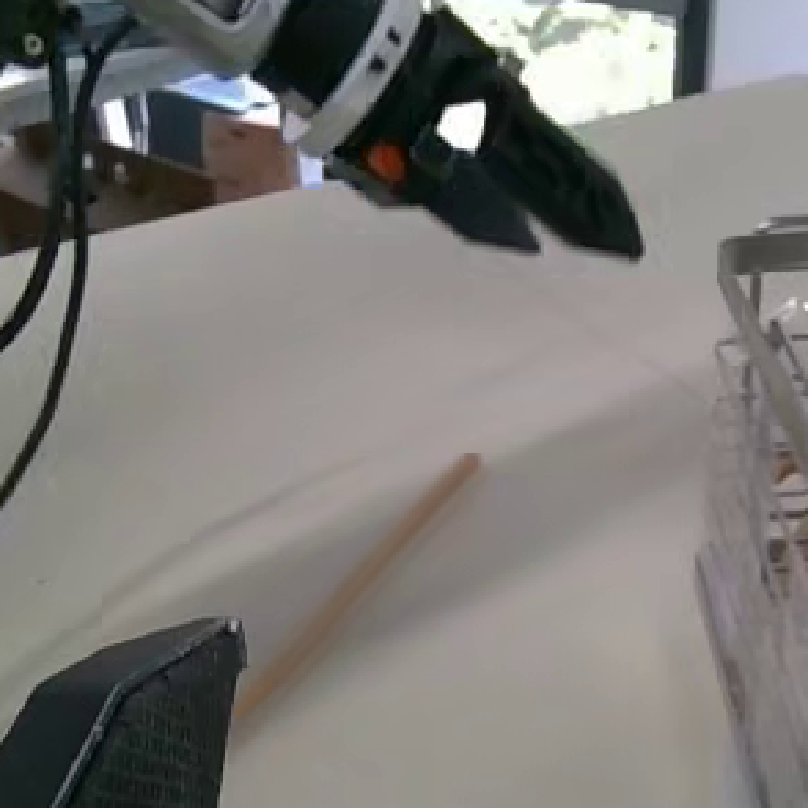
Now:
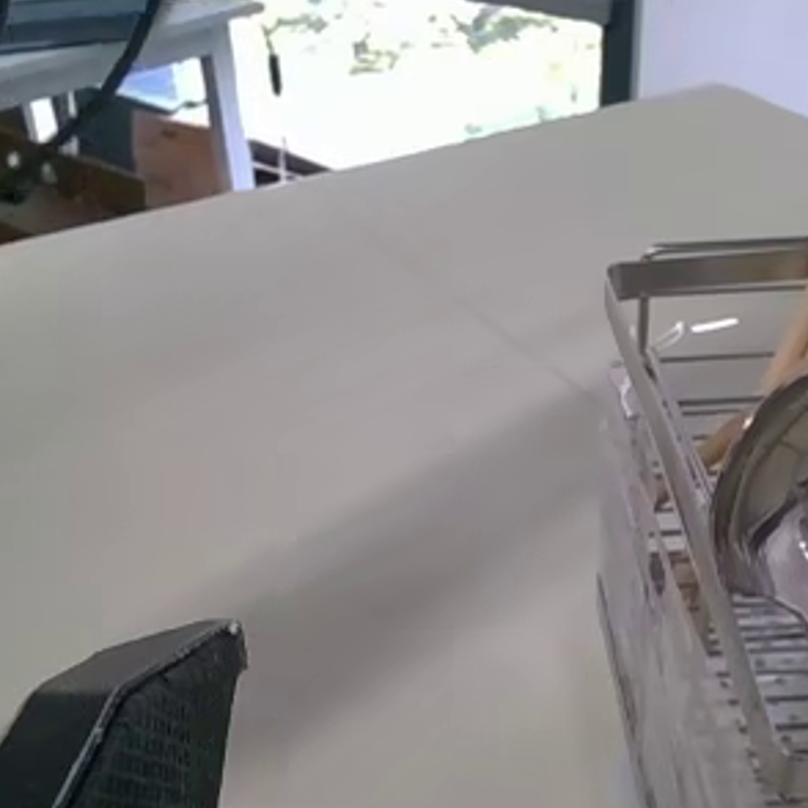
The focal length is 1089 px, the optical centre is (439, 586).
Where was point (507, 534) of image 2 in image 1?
[597, 522]
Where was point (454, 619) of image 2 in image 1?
[547, 606]
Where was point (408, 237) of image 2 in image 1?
hidden
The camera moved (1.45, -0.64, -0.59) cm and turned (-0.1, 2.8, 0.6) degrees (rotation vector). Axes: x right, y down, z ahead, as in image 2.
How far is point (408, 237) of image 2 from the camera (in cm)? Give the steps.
Match in image 1: hidden, so can't triangulate
Depth by eye ≈ 69.7 cm
